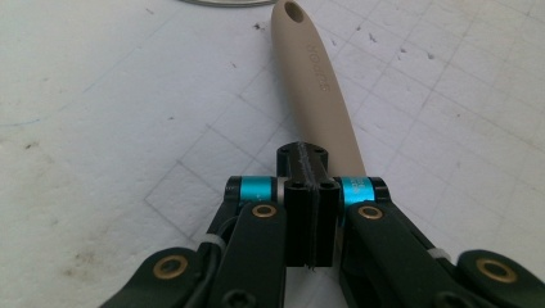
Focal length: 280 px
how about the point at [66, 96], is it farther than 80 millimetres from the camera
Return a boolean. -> true
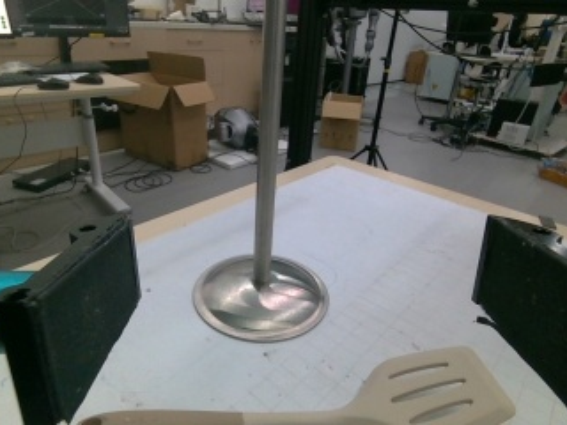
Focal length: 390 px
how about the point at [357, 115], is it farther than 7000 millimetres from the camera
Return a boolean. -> false
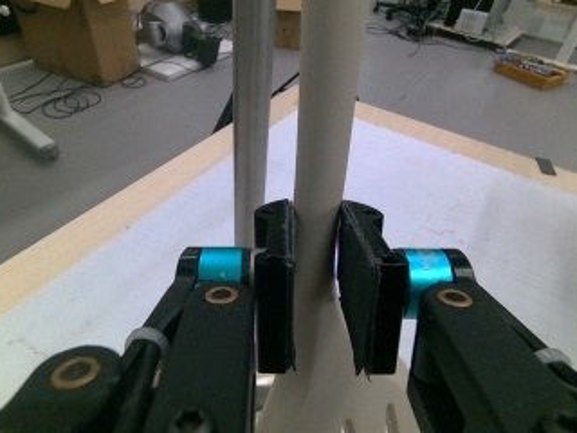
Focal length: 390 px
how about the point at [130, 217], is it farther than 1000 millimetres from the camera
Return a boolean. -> false
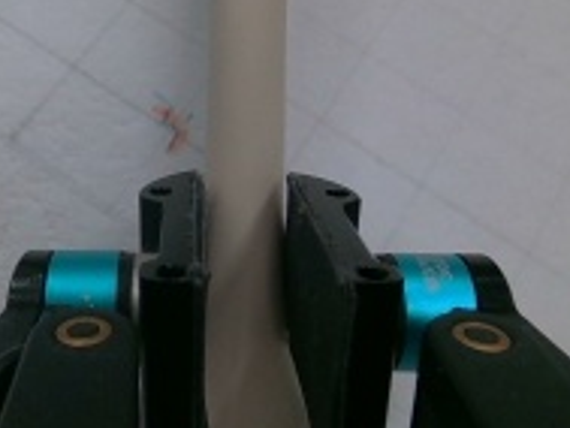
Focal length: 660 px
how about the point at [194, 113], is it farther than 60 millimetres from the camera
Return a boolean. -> true
